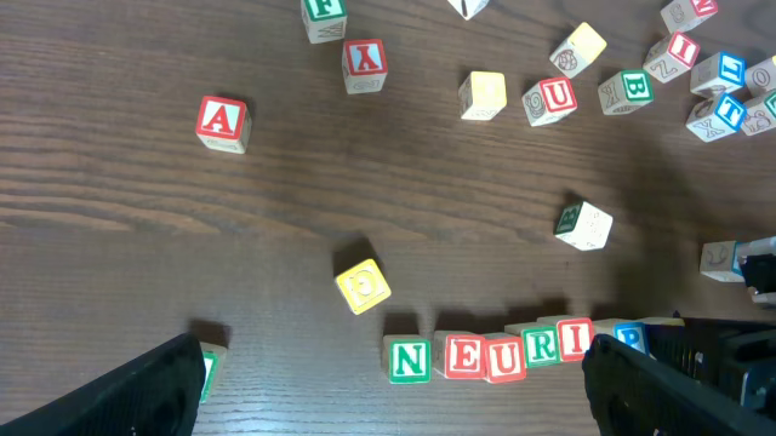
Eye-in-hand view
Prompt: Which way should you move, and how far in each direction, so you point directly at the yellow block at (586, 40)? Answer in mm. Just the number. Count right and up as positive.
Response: +174, +62

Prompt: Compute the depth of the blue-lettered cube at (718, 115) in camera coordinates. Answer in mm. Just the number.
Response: 365

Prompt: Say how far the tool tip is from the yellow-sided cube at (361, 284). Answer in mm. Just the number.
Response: 184

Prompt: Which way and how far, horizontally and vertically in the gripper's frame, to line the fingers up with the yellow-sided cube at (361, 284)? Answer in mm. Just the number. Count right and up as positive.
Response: -20, -92

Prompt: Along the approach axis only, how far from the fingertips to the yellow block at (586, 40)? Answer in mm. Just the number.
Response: 312

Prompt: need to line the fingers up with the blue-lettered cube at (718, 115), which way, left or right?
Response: right

